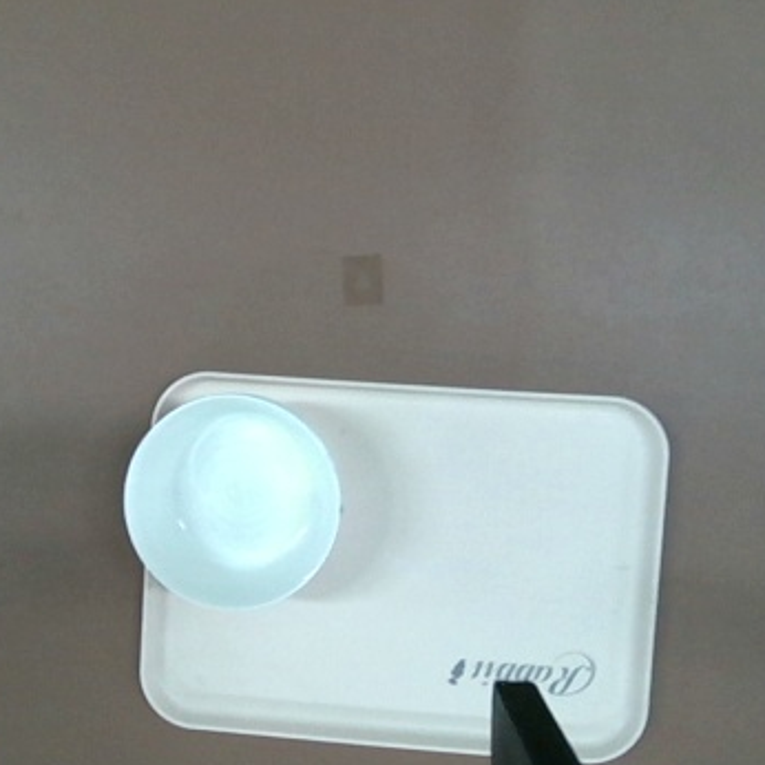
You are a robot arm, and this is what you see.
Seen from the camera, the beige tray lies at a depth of five hundred thirteen millimetres.
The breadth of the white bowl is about one hundred twenty-one millimetres.
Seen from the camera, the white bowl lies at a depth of five hundred eight millimetres.
